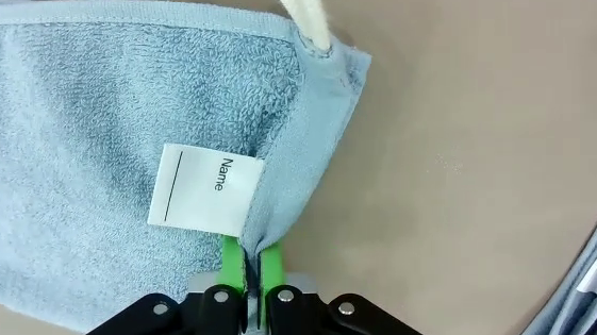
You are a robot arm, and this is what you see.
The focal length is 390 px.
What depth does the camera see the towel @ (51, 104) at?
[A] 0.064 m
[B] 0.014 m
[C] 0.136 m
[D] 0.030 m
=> C
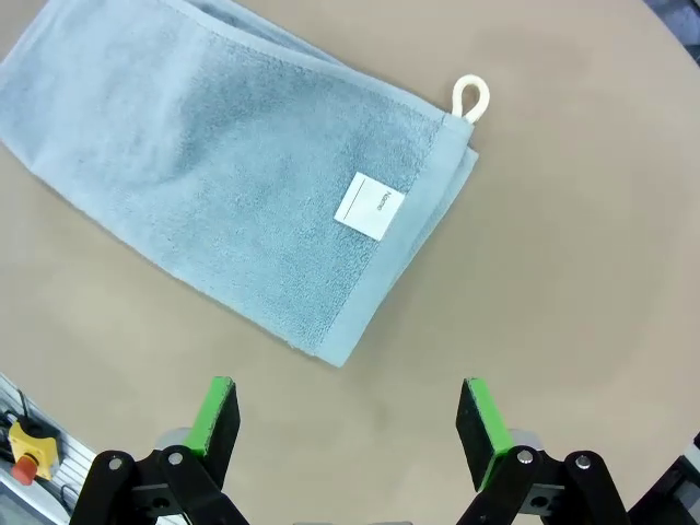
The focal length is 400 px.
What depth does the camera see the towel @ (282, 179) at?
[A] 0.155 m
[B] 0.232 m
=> B
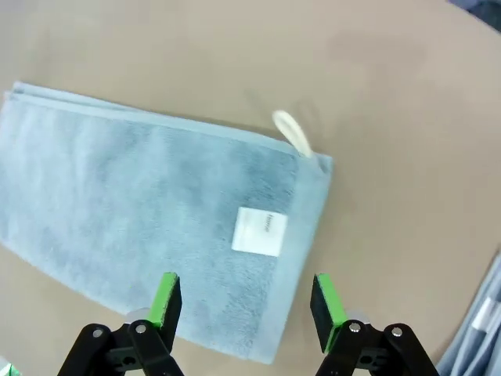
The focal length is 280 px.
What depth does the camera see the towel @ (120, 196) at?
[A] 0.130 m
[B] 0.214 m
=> B
